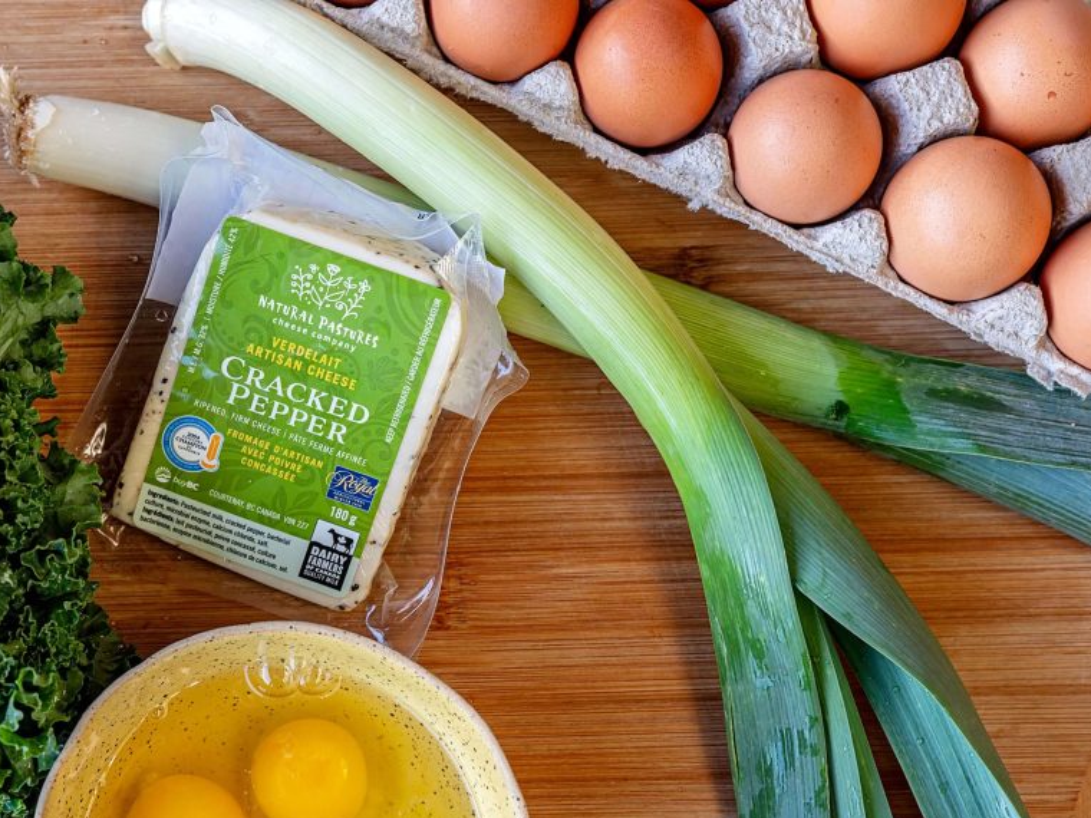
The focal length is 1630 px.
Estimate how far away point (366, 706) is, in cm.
48.2
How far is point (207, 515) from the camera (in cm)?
48.7
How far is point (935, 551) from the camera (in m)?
0.518
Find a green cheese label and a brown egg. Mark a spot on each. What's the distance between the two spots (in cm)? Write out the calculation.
Green cheese label: at (289, 409), depth ≈ 48.3 cm
Brown egg: at (966, 218), depth ≈ 45.4 cm
Gap across the image ≈ 19.7 cm
Depth gap = 48.3 − 45.4 = 2.9 cm
Total distance = √(gap across the image² + depth gap²) = √(19.7² + 2.9²) = 19.9 cm
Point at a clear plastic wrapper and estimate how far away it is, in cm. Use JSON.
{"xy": [297, 392], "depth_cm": 48.2}
